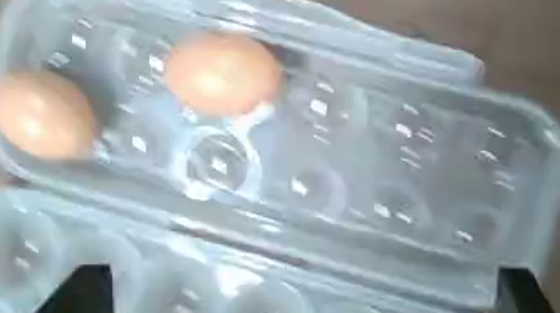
For the egg located at (223, 74), the width is 0.041 metres.
End to end, the egg located at (223, 74) spans about 0.061 metres.
The camera sees the egg located at (223, 74) at a depth of 0.319 metres.
